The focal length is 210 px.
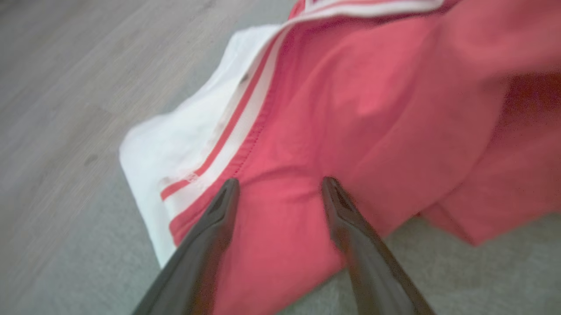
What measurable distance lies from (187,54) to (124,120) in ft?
0.982

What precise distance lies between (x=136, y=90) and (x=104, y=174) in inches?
11.05

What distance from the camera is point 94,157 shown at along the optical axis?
1.835ft

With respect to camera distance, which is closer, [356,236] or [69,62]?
[356,236]

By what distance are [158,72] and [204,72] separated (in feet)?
0.496

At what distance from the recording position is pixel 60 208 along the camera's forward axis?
50.2 cm

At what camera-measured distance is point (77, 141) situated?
58.0cm

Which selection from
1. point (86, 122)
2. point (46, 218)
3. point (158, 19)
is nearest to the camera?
point (46, 218)

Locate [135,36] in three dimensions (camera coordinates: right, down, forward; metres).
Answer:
(-0.532, -0.479, 0.761)

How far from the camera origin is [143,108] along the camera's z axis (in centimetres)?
62.5

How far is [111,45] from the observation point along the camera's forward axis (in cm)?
74.3

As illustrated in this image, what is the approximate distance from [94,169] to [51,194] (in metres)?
0.119

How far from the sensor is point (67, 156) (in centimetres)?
56.2

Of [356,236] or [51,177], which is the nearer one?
[356,236]

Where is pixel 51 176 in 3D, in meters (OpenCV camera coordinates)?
(-0.603, 0.025, 0.538)

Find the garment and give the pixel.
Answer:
(350, 109)

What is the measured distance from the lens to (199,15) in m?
0.795

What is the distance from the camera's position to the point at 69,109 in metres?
0.628
